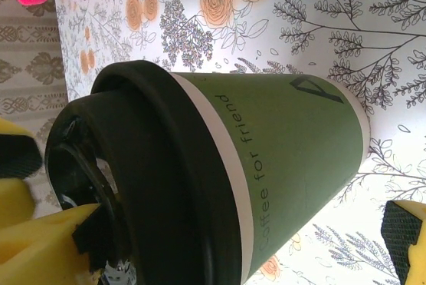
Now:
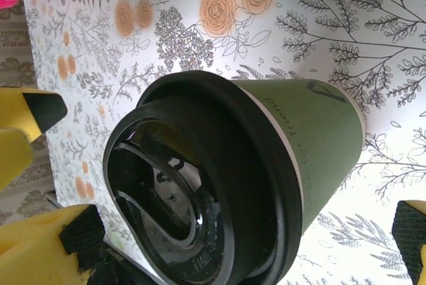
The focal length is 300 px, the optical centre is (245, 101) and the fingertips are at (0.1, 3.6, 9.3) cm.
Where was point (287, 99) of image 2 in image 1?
[251, 97]
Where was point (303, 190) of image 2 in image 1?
[250, 211]
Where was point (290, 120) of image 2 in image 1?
[246, 123]
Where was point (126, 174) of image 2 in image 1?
[74, 176]
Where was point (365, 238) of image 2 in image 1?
[367, 261]
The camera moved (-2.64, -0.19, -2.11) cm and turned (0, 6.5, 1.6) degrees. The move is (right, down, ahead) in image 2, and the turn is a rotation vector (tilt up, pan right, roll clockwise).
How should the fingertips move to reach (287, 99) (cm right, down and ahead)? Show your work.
Same point in image 1: (251, 97)
Lens distortion: small
Corrected for the turn = (251, 97) rotated by (0, -6.5, -1.6) degrees = (217, 97)
Shift in x = 217 − 287 = -70 px
Pixels from centre = 217 − 245 = -28 px
Depth = (focal length × move right − pixels from centre × move ahead) / shift = (300 × (-2.64) − (-28) × (-2.11)) / (-70) = (-792 − 59.08) / (-70) = -851.08 / (-70) = 12.2 cm
Right of the camera = (x − centre x) × depth / focal length = (287 − 245) × 12.2 / 300 = 1.7 cm
Down from the camera = (y − centre y) × depth / focal length = (99 − 101) × 12.2 / 300 = -0.1 cm
From the fingertips = (right, down, depth) − fingertips = (1.7, -0.1, 12.2) − (0.1, 3.6, 9.3) = (1.6, -3.7, 2.9) cm
If I closed now, would that point be between the fingertips? no
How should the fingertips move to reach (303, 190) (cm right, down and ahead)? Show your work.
Same point in image 1: (250, 211)
Lens distortion: small
Corrected for the turn = (250, 211) rotated by (0, -6.5, -1.6) degrees = (219, 212)
Shift in x = 219 − 303 = -84 px
Pixels from centre = 219 − 245 = -26 px
Depth = (focal length × move right − pixels from centre × move ahead) / shift = (300 × (-2.64) − (-26) × (-2.11)) / (-84) = (-792 − 54.86) / (-84) = -846.86 / (-84) = 10.1 cm
Right of the camera = (x − centre x) × depth / focal length = (303 − 245) × 10.1 / 300 = 2.0 cm
Down from the camera = (y − centre y) × depth / focal length = (190 − 101) × 10.1 / 300 = 3.0 cm
From the fingertips = (right, down, depth) − fingertips = (2.0, 3.0, 10.1) − (0.1, 3.6, 9.3) = (1.9, -0.6, 0.8) cm
If I closed now, would that point be between the fingertips? maybe
